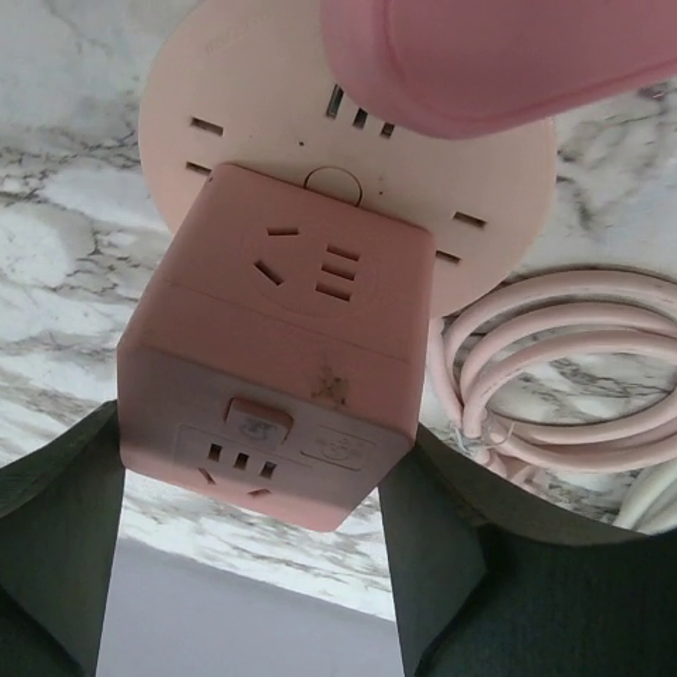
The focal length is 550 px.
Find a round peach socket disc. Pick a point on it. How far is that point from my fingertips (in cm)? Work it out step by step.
Where the fingertips would meet: at (254, 415), depth: about 14.9 cm
Round peach socket disc: at (241, 92), depth: about 12.2 cm
Ahead = object depth - fingertip depth = 12.2 - 14.9 = -2.7 cm
Right of the fingertips: about -0.2 cm
Down from the fingertips: about -7.5 cm
Straight-line distance = sqrt(ahead^2 + right^2 + down^2) = sqrt((-2.7)^2 + (-0.2)^2 + (-7.5)^2) = 8.0 cm
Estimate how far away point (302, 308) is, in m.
0.111
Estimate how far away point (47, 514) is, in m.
0.089
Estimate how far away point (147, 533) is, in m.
0.488
